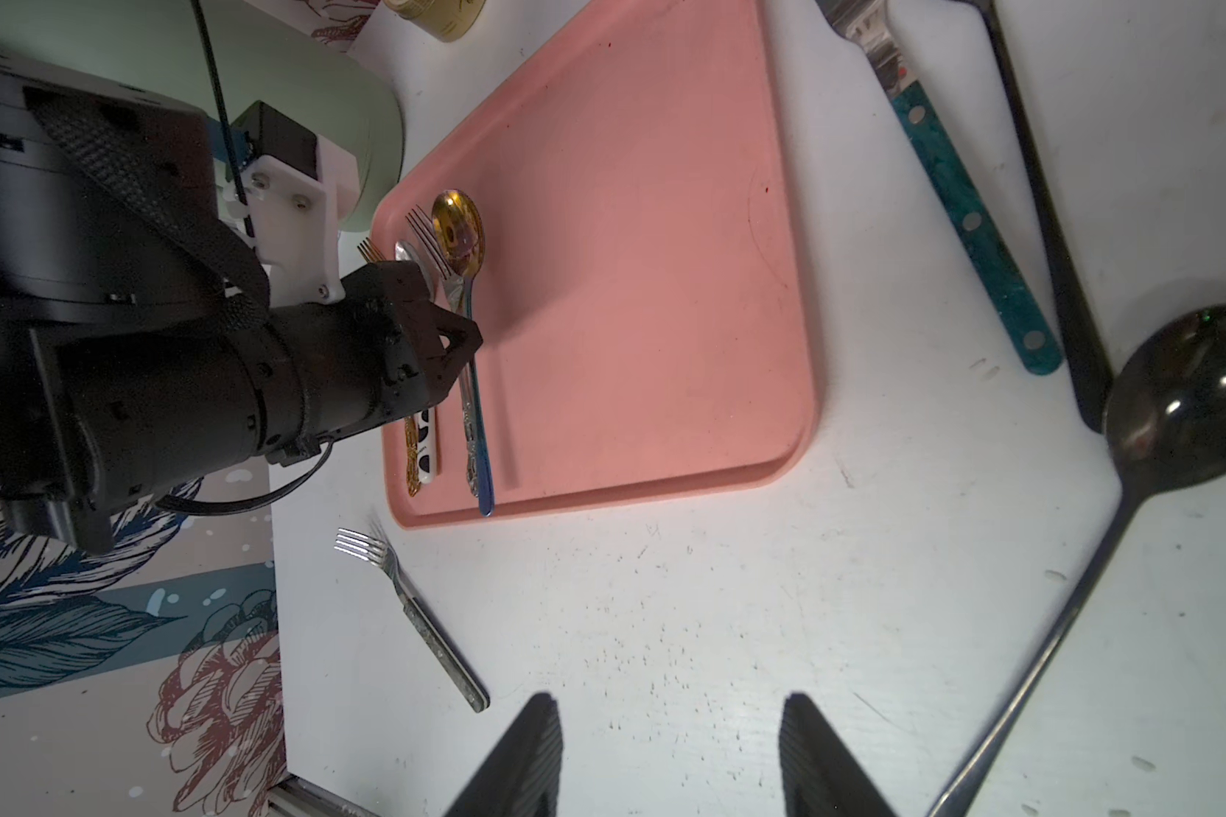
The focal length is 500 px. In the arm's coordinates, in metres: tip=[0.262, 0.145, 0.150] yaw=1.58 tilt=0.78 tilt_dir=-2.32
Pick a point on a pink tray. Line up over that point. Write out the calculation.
Pink tray: pixel (647, 388)
Going straight down, the gripper lands at: (866, 577)
Gap right in the picture ~ -0.114 m
Gap up in the picture ~ 0.083 m
Picture right, in the arm's axes = (cos(yaw), sin(yaw)) = (cos(1.58), sin(1.58)) = (-0.009, 1.000)
Picture up, in the arm's axes = (-sin(yaw), cos(yaw)) = (-1.000, -0.009)
Move = gap right * picture right + gap up * picture up = -0.114 * (-0.009, 1.000) + 0.083 * (-1.000, -0.009) = (-0.082, -0.115) m
Target = tip + move = (0.262, 0.145) + (-0.082, -0.115) = (0.180, 0.030) m
Length of the move = sqrt((-0.082)**2 + (-0.115)**2) = 0.141 m
Lined up to begin with (within 0.02 m)? 0.141 >= 0.02, so no
